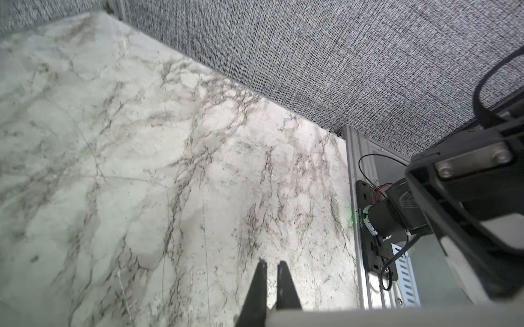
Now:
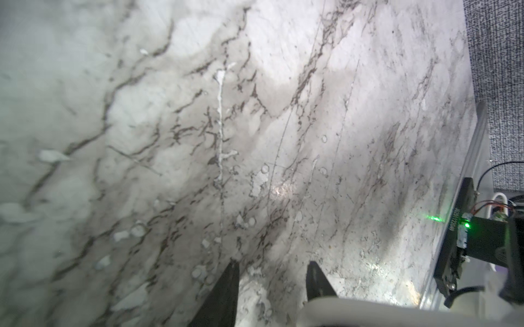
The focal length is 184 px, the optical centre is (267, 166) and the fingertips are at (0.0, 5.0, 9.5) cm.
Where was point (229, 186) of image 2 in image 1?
[137, 319]
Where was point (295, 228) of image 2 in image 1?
[190, 316]
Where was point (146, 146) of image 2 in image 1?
out of view
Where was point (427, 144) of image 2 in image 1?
[292, 194]
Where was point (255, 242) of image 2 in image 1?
out of view
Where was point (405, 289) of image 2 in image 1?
[330, 300]
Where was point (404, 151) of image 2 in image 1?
[269, 214]
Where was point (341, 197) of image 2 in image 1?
[222, 277]
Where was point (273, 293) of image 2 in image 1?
out of view
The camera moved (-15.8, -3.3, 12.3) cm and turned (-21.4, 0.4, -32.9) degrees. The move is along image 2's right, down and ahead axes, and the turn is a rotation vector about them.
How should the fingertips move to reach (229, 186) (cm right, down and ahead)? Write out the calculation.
Match in image 1: (137, 319)
Lens distortion: small
Corrected for the turn = (137, 319) rotated by (21.4, -0.4, 32.9) degrees = (115, 154)
Parallax in x = 115 − 229 = -114 px
Pixels from centre = 115 − 267 = -152 px
Depth = (focal length × move right − pixels from centre × move ahead) ÷ parallax = (184 × (-15.8) − (-152) × 12.3) ÷ (-114) = (-2907.2 − (-1869.6)) ÷ (-114) = -1037.6 ÷ (-114) = 9.1 cm
Right of the camera = (x − centre x) × depth ÷ focal length = (229 − 267) × 9.1 ÷ 184 = -1.9 cm
Down from the camera = (y − centre y) × depth ÷ focal length = (186 − 166) × 9.1 ÷ 184 = 1.0 cm
From the fingertips = (right, down, depth) − fingertips = (-1.9, 1.0, 9.1) − (0.0, 5.0, 9.5) = (-1.9, -4.0, -0.4) cm
Is that point where the fingertips would close? no
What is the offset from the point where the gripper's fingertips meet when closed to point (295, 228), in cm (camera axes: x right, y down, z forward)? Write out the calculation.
Match in image 1: (190, 316)
Lens distortion: small
Corrected for the turn = (190, 316) rotated by (21.4, -0.4, 32.9) degrees = (158, 176)
Parallax in x = 158 − 295 = -137 px
Pixels from centre = 158 − 267 = -109 px
Depth = (focal length × move right − pixels from centre × move ahead) ÷ parallax = (184 × (-15.8) − (-109) × 12.3) ÷ (-137) = (-2907.2 − (-1340.7)) ÷ (-137) = -1566.5 ÷ (-137) = 11.4 cm
Right of the camera ≈ 1.8 cm
Down from the camera ≈ 3.6 cm
From the fingertips = (right, down, depth) − fingertips = (1.8, 3.6, 11.4) − (0.0, 5.0, 9.5) = (1.8, -1.4, 1.9) cm
Is that point where the fingertips would close? no
